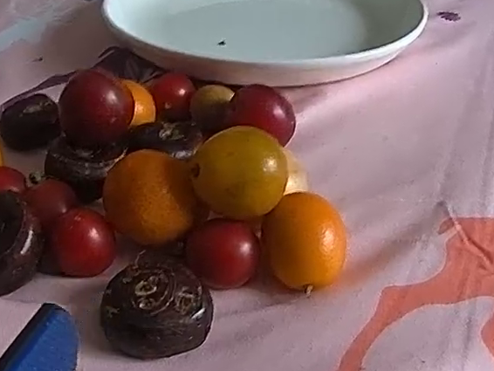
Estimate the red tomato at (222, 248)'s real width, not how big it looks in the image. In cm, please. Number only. 2.9
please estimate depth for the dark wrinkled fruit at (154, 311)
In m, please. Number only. 0.180
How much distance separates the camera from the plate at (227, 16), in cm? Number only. 44.4
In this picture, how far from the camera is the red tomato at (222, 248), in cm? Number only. 20.8
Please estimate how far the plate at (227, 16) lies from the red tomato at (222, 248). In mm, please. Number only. 284
